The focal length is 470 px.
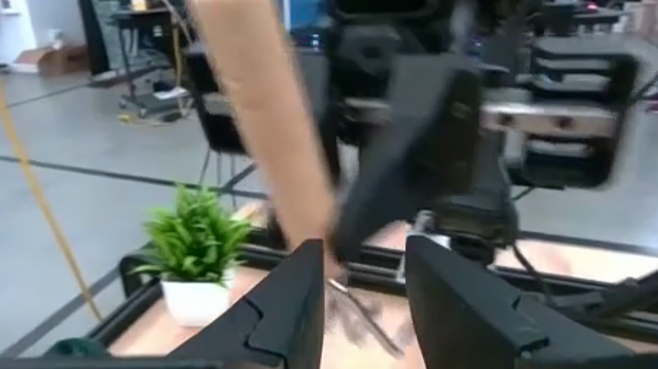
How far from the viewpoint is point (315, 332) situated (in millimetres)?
84

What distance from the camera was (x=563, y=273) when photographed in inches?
23.82

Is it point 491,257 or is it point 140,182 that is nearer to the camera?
point 491,257

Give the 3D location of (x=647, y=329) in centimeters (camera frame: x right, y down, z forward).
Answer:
(32.9, 15.0, 49.1)

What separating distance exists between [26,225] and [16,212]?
22.4 cm

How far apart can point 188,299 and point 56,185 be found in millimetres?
3016

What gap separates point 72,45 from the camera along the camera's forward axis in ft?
18.43

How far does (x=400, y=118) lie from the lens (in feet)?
0.50

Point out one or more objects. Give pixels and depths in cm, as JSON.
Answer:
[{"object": "pale wooden tool handle", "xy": [270, 110], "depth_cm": 9.7}]

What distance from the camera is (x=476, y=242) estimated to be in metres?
0.53

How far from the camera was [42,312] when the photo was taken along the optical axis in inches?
73.54

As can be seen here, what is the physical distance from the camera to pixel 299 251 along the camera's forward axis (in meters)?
0.10

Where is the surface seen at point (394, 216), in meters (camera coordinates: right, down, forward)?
(0.021, 0.010, 0.149)

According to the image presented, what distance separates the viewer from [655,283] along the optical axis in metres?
0.47

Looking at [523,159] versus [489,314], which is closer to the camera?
[489,314]

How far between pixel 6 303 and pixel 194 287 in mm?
1910

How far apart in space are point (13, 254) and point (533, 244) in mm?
2464

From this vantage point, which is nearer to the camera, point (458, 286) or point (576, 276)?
point (458, 286)
